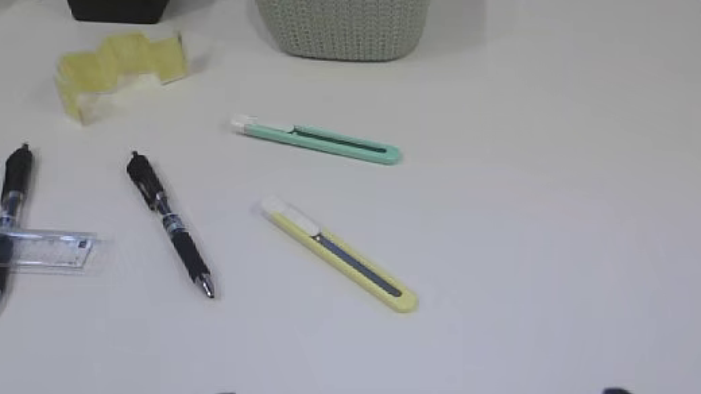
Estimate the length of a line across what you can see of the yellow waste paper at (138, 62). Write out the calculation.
Actual size ~ 9.6 cm
Edge pixels: (60, 94), (181, 45)
Apparent size = sqrt((181 - 60)**2 + (94 - 45)**2) = 131 px
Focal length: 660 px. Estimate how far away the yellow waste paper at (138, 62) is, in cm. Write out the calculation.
Depth = focal length * actual size / apparent size = 660 * 9.6 / 131 = 48.4 cm
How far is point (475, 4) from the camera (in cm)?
62.6
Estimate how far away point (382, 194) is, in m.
0.464
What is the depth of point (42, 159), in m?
0.473
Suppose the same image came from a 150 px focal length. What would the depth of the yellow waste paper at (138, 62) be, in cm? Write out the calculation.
Depth = focal length * actual size / apparent size = 150 * 9.6 / 131 = 11.0 cm
